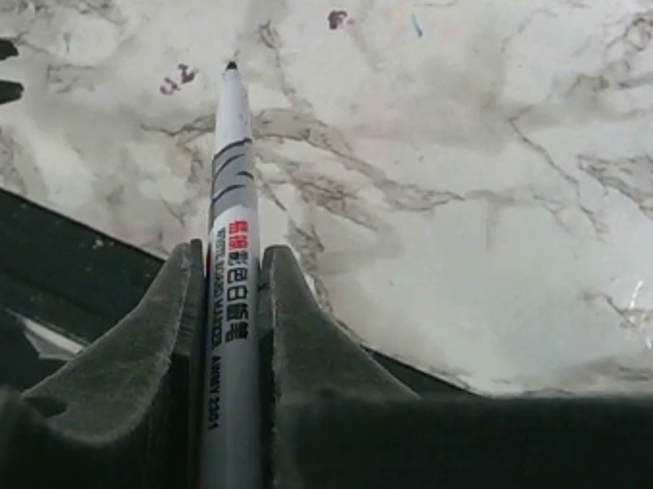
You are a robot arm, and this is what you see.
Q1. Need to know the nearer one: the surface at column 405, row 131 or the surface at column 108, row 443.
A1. surface at column 108, row 443

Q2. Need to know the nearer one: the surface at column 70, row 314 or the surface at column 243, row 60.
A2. surface at column 243, row 60

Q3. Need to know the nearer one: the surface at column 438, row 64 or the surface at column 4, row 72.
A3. surface at column 438, row 64

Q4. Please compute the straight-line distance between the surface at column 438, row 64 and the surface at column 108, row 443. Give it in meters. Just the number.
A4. 0.295

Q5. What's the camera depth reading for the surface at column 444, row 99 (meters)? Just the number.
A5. 0.329

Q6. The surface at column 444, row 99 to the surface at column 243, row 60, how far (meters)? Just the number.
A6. 0.095

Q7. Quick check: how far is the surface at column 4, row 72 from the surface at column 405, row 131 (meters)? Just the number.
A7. 0.212

